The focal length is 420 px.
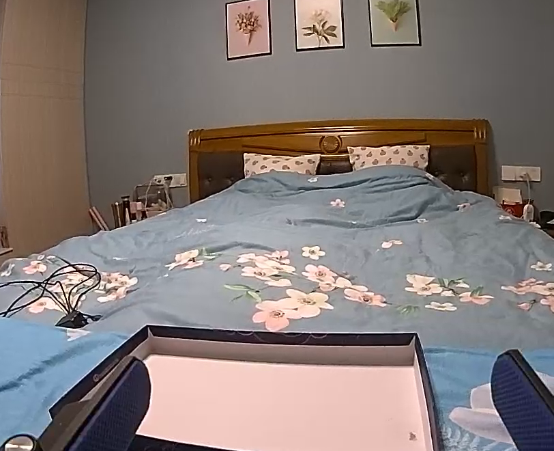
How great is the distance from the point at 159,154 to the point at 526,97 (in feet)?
7.813

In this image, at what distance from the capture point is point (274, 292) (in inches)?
29.51

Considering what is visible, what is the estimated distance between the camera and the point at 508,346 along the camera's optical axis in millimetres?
543

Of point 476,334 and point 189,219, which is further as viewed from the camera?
point 189,219

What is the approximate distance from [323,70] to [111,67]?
1.563 metres

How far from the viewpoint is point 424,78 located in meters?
2.227

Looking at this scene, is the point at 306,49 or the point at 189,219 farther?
the point at 306,49

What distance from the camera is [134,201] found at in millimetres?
2792

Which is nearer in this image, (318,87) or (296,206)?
(296,206)

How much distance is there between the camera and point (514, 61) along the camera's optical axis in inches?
80.68

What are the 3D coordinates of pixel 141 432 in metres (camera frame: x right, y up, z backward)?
(-0.117, -0.170, -0.308)

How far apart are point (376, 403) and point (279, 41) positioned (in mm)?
2451

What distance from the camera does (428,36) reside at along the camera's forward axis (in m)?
2.170

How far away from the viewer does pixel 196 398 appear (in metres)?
0.359

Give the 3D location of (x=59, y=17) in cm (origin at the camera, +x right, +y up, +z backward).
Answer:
(-161.9, 151.0, -248.6)

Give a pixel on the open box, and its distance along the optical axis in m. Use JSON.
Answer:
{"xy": [289, 405], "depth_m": 0.343}

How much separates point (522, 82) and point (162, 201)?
7.929 ft

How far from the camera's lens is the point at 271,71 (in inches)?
97.09
